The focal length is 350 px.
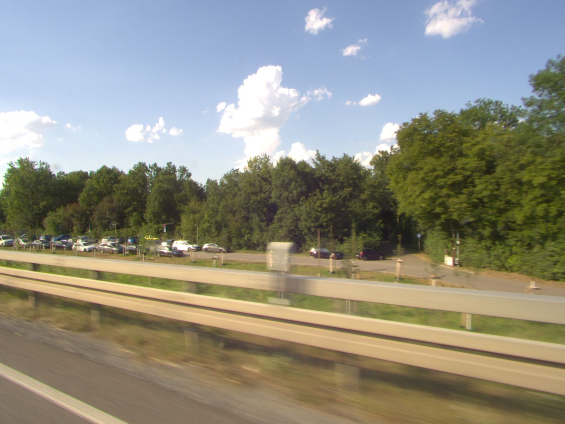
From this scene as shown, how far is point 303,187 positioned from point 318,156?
310 inches

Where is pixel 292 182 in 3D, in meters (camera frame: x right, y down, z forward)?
(1.48, -4.04, 50.50)

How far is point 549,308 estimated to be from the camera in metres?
25.3

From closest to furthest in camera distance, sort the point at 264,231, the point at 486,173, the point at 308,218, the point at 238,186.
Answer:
the point at 486,173 → the point at 308,218 → the point at 264,231 → the point at 238,186

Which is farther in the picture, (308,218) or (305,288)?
(308,218)

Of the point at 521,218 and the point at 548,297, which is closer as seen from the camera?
the point at 548,297

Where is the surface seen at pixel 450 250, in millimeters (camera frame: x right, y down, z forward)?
(19481, 4342, 41231)

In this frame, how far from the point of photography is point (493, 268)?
118 feet

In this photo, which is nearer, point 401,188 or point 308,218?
point 401,188

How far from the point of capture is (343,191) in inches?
2062

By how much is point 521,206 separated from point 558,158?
528cm

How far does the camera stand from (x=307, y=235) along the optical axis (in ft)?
166

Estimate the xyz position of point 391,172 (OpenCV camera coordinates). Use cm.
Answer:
(1319, -462, 4291)

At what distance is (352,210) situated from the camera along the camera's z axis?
2023 inches

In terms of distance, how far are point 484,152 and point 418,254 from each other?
748 inches

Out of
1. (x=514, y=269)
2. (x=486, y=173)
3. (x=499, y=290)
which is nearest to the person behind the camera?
(x=499, y=290)

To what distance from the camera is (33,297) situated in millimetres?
6198

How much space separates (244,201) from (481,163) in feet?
109

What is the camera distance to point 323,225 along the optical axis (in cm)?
4799

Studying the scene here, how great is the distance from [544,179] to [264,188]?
113 feet

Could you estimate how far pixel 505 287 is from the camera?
30690 millimetres

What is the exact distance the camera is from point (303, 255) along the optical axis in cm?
4947

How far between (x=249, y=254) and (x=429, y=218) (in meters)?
24.6
